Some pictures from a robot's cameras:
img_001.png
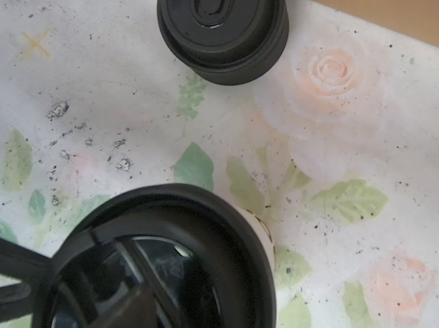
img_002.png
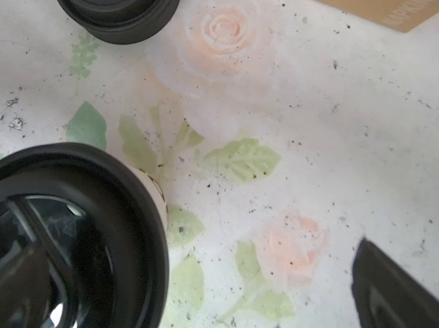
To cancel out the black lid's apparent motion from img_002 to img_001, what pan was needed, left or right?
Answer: right
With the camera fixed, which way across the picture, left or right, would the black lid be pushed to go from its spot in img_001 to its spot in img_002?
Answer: left
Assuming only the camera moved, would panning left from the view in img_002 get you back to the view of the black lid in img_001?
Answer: yes
